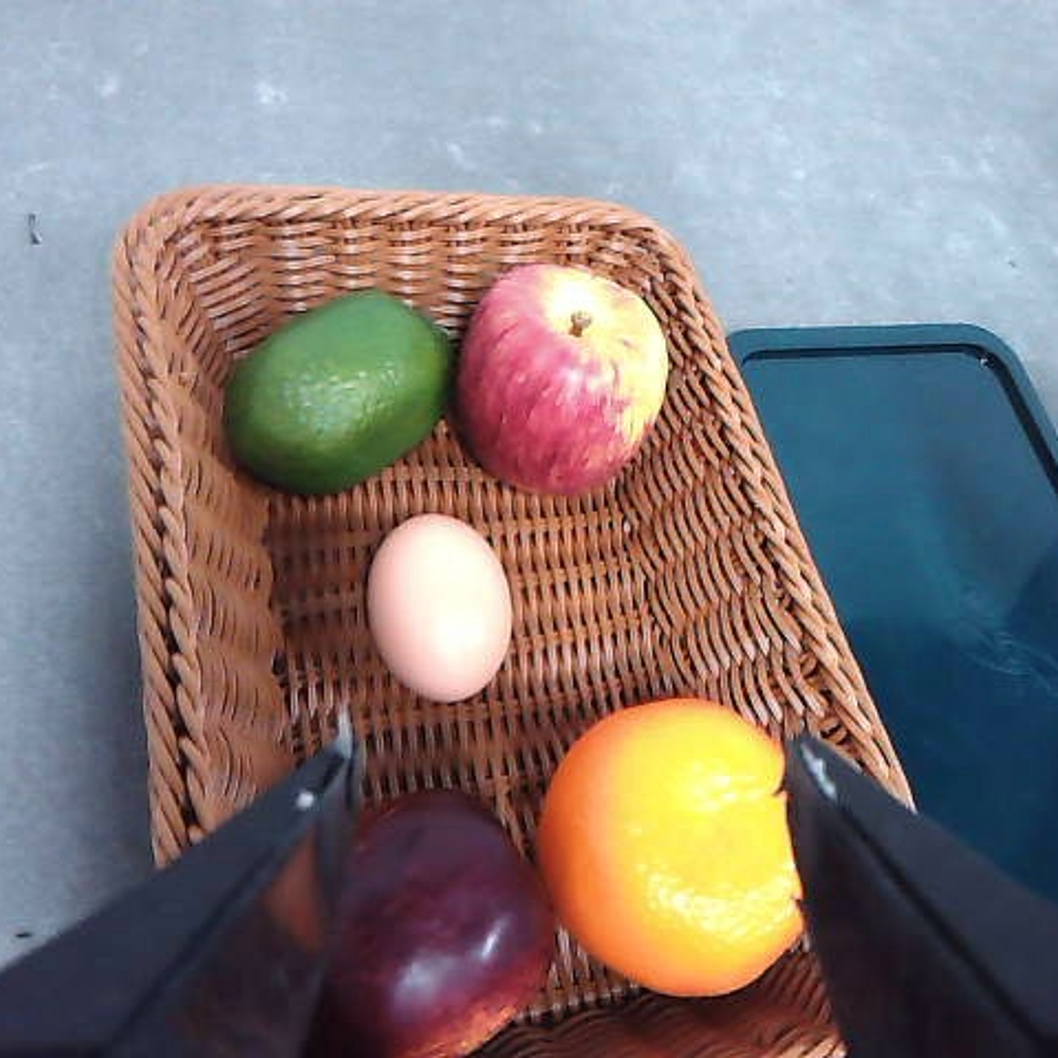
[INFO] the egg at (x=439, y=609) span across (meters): 0.043
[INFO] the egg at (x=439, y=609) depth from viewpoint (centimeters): 29.5
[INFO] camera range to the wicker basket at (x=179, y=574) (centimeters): 26.1
